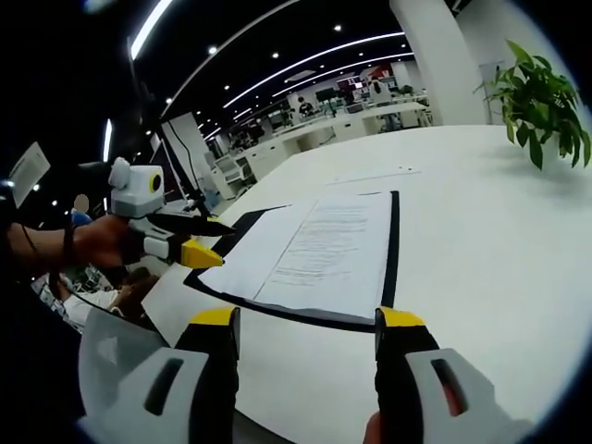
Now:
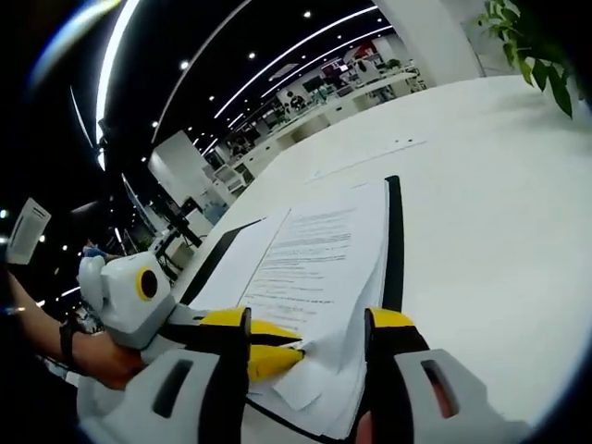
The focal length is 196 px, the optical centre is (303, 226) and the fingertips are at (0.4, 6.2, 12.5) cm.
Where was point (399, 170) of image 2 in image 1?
[400, 188]
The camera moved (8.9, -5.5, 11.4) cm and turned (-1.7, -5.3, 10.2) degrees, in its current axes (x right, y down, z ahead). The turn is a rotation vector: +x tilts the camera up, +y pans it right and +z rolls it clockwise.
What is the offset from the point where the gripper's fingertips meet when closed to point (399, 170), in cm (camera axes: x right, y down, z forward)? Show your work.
In image 1: (400, 188)
Lens distortion: too large to triangulate
Depth ≈ 27.1 cm
Right of the camera ≈ 14.9 cm
Down from the camera ≈ -8.7 cm
Offset = (right, down, depth) − fingertips = (14.9, -8.7, 27.1) − (0.4, 6.2, 12.5) = (14.5, -14.9, 14.6) cm
Between the fingers? no
